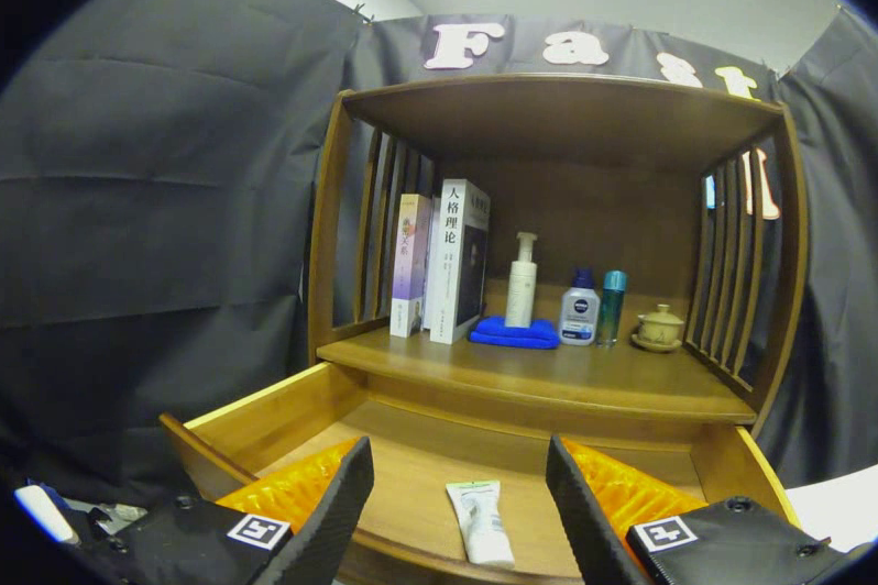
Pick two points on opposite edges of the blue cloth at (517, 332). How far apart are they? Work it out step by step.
Actual span ≈ 12.7 cm
Edge pixels: (474, 329), (558, 335)
Span in pixels = sqrt((558 - 474)^2 + (335 - 329)^2) = 84 px
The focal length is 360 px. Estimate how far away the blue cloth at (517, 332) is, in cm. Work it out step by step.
Distance from the camera = focal length * actual span / span in pixels = 360 * 12.7 / 84 = 54.4 cm
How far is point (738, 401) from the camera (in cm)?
31.1
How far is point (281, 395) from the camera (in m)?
0.35
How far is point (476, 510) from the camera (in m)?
0.28
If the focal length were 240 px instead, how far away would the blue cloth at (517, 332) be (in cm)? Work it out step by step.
Distance from the camera = focal length * actual span / span in pixels = 240 * 12.7 / 84 = 36.3 cm
